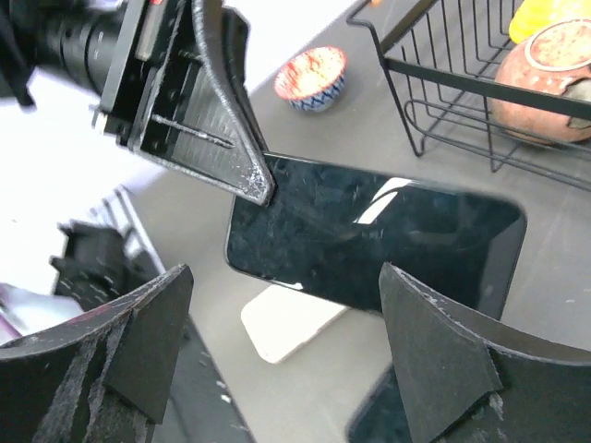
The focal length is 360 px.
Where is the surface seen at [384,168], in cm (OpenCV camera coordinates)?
(11.5, -7.2, 46.7)

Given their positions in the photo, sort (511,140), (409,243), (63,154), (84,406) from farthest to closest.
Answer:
(63,154) > (511,140) > (409,243) > (84,406)

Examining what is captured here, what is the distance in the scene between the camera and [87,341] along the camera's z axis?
0.074 meters

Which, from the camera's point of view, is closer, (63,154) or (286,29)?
(63,154)

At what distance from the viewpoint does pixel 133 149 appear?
0.668ft

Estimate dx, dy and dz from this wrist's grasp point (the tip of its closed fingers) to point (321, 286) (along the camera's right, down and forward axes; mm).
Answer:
(18, 13, 44)

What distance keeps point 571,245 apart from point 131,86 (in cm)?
37.9

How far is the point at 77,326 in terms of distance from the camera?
0.085 metres

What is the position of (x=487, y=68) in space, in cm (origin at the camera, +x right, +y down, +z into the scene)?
(25.6, -20.8, 47.7)

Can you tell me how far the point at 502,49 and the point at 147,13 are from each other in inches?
18.75

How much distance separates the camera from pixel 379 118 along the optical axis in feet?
1.708

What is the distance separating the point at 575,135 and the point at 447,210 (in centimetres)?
28.1

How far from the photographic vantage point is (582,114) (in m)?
0.233

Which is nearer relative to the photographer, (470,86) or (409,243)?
(409,243)

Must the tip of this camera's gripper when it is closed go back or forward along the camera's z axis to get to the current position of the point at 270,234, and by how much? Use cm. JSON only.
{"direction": "forward", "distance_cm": 5.3}

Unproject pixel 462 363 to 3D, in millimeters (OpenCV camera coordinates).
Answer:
(36, 30, 77)

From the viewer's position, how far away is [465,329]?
8.5cm

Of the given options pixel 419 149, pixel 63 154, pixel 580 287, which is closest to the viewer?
pixel 580 287

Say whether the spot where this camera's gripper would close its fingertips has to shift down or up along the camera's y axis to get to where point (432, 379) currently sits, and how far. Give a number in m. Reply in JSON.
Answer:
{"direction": "down", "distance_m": 0.020}

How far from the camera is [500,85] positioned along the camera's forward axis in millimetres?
262

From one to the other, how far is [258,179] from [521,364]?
0.157 meters

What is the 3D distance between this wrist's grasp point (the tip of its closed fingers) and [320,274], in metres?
0.048

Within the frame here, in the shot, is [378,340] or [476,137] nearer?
[378,340]

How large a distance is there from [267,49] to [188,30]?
57.7 cm

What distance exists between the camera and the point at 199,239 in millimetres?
543

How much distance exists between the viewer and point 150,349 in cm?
10.1
